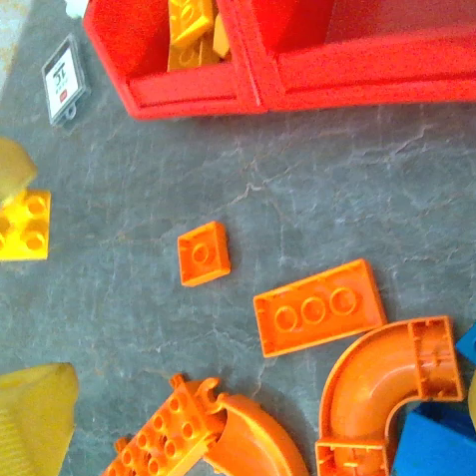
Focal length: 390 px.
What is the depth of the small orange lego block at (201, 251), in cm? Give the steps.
Physical size ~ 3.4 cm
Endpoints: (198, 228), (207, 282)
Size in the image = sqrt((207 - 198)**2 + (282 - 228)**2) = 55 px
Distance = focal length * physical size / size in the image = 390 * 3.4 / 55 = 24.1 cm
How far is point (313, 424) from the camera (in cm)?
19.1
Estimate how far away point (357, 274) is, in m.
0.184
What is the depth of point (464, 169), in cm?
17.7
